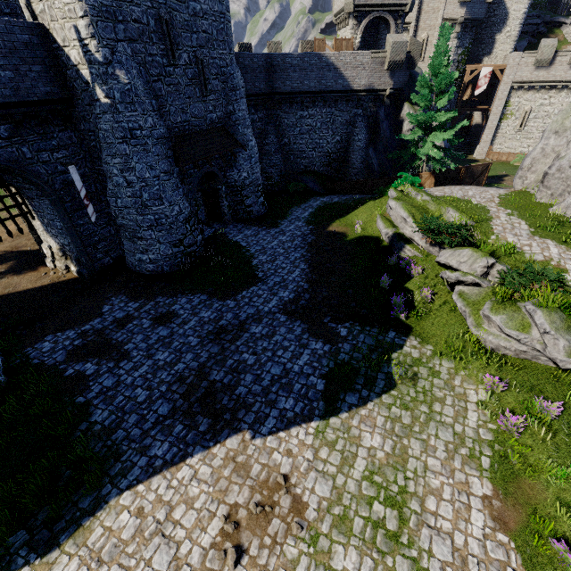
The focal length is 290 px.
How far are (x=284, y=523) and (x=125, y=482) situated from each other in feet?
14.4

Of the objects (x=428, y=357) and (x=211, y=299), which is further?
(x=211, y=299)

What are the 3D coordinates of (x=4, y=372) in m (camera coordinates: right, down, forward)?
(-10.61, 3.28, 10.76)

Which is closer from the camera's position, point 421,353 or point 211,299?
point 421,353

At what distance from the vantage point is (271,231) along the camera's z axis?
66.9 feet

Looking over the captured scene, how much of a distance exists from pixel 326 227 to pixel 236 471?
54.9 feet

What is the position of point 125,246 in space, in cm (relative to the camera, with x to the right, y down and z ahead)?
(-936, -227, 1669)

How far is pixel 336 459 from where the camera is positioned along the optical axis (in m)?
7.88

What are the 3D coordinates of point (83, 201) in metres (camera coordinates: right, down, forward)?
(-10.16, -4.24, 14.35)

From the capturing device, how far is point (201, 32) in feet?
51.0

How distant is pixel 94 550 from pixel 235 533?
3225 millimetres

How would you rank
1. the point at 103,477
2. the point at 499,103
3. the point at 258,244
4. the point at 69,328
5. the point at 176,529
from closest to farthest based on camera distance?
1. the point at 176,529
2. the point at 103,477
3. the point at 69,328
4. the point at 258,244
5. the point at 499,103

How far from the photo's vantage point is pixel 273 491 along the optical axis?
7.30 meters

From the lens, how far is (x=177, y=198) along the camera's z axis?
609 inches

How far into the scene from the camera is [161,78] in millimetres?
14055

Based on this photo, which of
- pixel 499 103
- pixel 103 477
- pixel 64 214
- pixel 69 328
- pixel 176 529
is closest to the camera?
pixel 176 529

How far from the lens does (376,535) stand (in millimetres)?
6555

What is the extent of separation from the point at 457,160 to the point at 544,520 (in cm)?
4068

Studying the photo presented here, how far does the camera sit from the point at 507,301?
10336 mm

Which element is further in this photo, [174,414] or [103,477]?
[174,414]

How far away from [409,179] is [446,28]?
32.6 feet

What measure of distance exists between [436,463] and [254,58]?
88.5ft

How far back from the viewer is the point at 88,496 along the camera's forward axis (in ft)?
24.8
